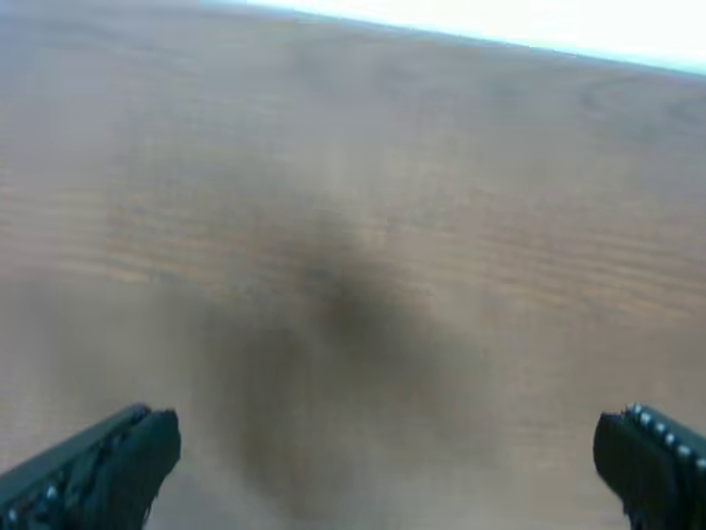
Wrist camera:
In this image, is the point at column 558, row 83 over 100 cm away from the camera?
no
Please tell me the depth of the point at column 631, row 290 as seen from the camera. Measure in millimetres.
Approximately 356 mm.
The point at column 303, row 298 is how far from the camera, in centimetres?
I'd estimate 32.4 cm.
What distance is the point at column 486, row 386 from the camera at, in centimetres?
The camera is 30.6 cm from the point at column 486, row 386.
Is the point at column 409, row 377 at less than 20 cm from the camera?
no
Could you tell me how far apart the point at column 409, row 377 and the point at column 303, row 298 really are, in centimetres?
Straight line: 8.7 cm.
